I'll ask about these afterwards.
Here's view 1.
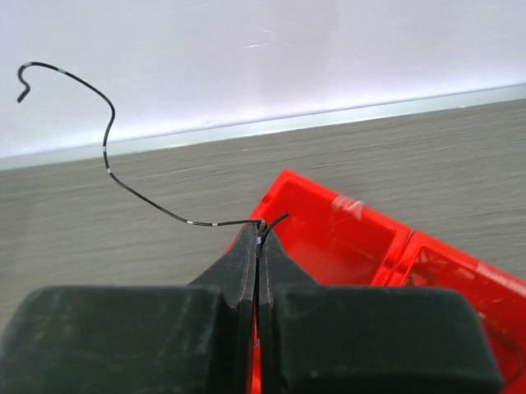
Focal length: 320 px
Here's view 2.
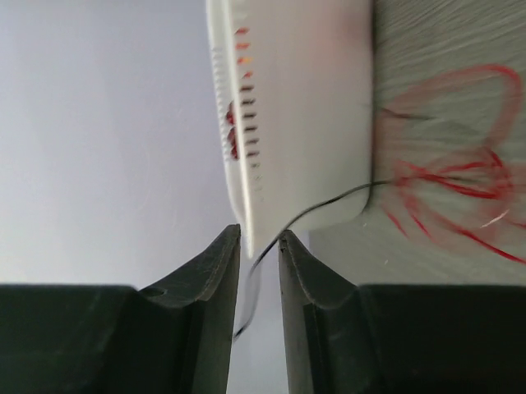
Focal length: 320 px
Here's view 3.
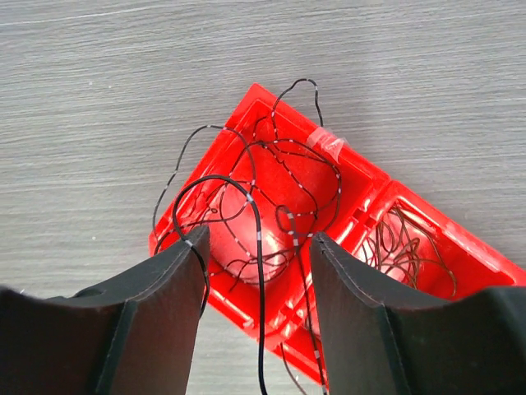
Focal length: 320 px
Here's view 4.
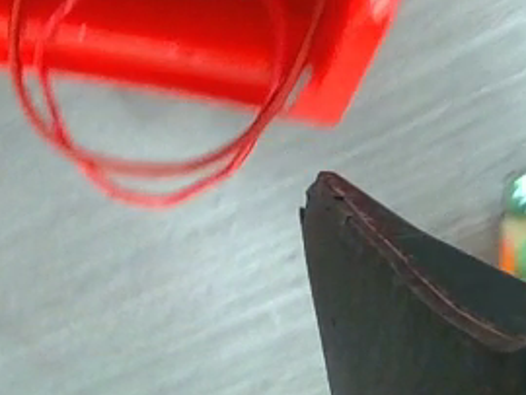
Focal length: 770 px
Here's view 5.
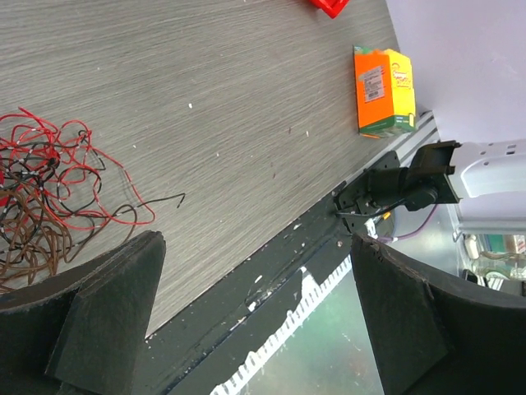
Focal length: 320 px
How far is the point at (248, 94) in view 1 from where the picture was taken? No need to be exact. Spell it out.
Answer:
Forty centimetres.
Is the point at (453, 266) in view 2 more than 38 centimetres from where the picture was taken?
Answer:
No.
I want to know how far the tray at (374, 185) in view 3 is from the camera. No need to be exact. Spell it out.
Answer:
Twenty-three centimetres.
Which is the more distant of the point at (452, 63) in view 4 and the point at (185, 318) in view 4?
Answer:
The point at (185, 318) in view 4.
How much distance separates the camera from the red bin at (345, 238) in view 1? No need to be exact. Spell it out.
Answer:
Thirty-one centimetres.
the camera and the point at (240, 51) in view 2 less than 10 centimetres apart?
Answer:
No.
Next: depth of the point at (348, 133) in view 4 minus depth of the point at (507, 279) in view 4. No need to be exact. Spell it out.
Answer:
Sixteen centimetres.
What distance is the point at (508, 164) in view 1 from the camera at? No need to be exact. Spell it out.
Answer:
Thirty-five centimetres.
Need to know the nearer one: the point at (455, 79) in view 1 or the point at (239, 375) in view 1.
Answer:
The point at (239, 375) in view 1.
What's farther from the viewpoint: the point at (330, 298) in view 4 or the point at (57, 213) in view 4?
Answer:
The point at (57, 213) in view 4.
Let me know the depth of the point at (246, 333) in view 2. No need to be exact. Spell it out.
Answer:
Seventy-six centimetres.
